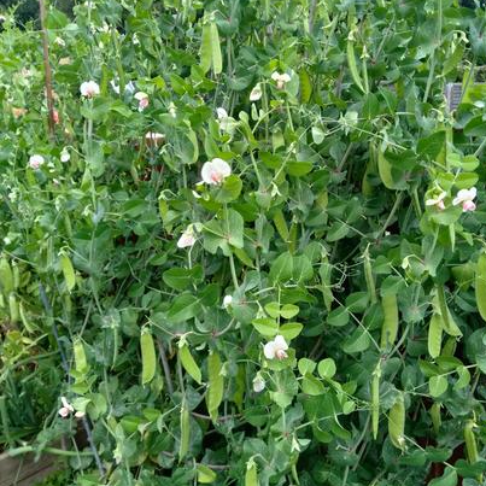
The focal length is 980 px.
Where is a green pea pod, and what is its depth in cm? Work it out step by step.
Position in the image: (375, 399)
Endpoints: (374, 439), (379, 362)
Size in pixels = √((379 − 374)² + (439 − 362)²) = 77 px
Physical size ≈ 7.9 cm
Depth = focal length × physical size ÷ size in pixels = 980 × 7.9 ÷ 77 = 100.5 cm
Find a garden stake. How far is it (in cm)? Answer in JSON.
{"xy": [68, 372], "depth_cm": 127.2}
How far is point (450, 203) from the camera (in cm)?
95.3
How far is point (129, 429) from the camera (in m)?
1.136
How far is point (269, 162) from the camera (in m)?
1.017
